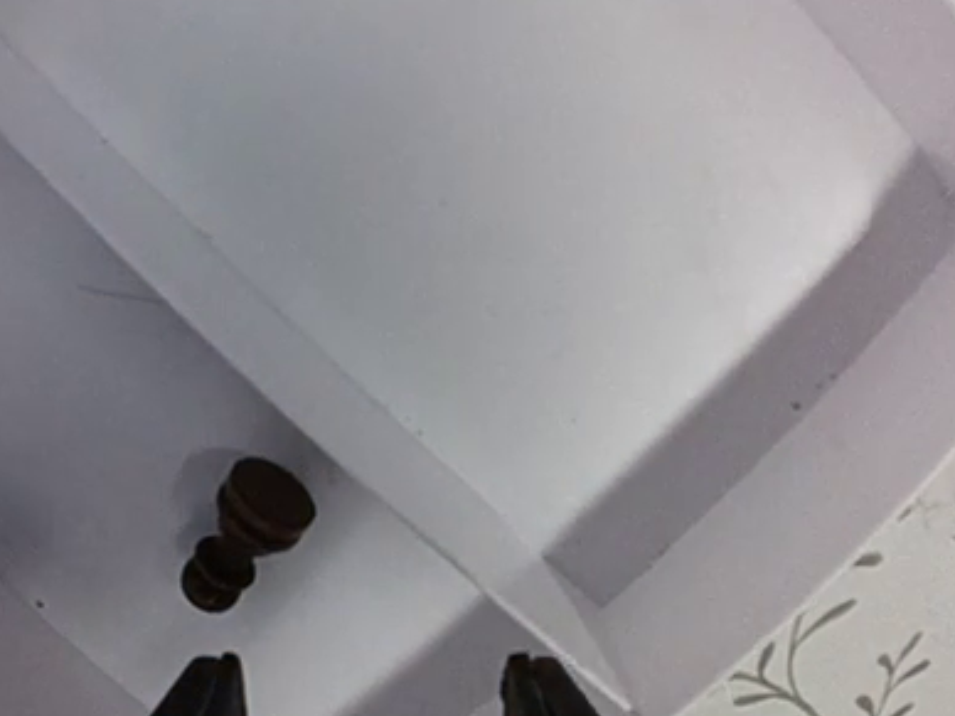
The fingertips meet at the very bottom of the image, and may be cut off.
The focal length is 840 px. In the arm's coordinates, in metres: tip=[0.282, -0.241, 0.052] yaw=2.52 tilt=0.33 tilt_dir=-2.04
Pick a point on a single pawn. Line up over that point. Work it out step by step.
Single pawn: pixel (244, 535)
Spot straight below the gripper: (390, 537)
Error right in the image ≈ -0.023 m
Error up in the image ≈ 0.005 m
Image right, in the arm's axes = (cos(yaw), sin(yaw)) = (cos(2.52), sin(2.52)) = (-0.813, 0.582)
Image up, in the arm's axes = (-sin(yaw), cos(yaw)) = (-0.582, -0.813)
Move = error right · image right + error up · image up = -0.023 · (-0.813, 0.582) + 0.005 · (-0.582, -0.813) = (0.016, -0.017) m
Goal = tip + move = (0.282, -0.241) + (0.016, -0.017) = (0.298, -0.258) m
Distance to move = √(0.016² + (-0.017)²) = 0.023 m
Already lined up (within 0.02 m)? 0.023 ≥ 0.02, so no
